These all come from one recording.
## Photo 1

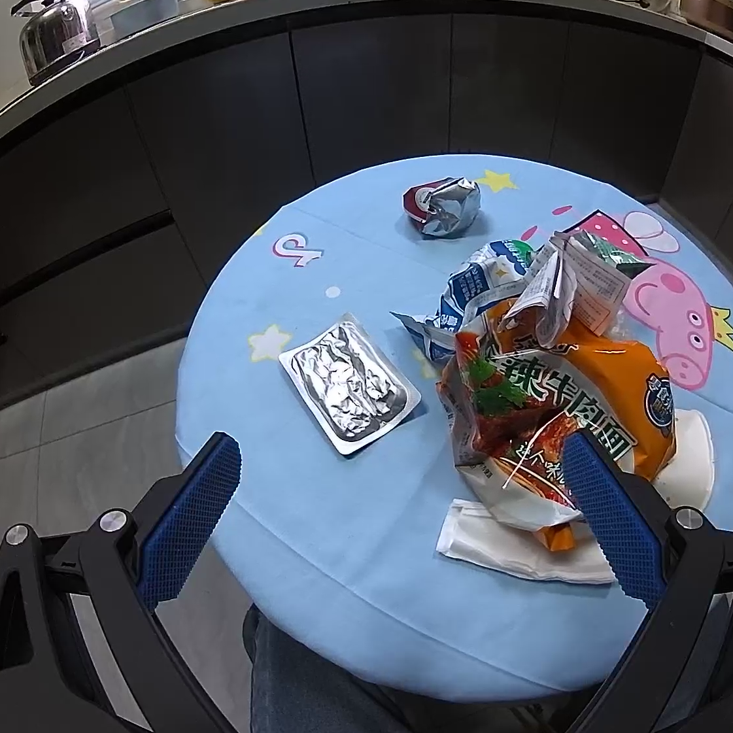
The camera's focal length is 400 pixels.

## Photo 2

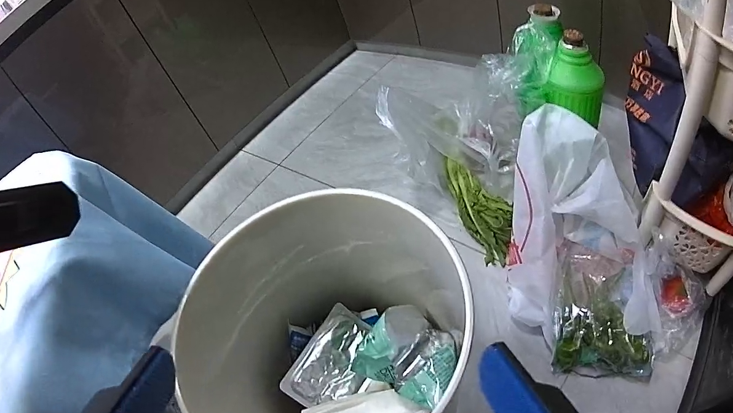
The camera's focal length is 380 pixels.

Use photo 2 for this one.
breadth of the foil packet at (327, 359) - 2.4 inches
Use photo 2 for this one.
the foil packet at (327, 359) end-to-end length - 3.8 inches
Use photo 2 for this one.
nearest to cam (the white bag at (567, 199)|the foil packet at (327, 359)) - the foil packet
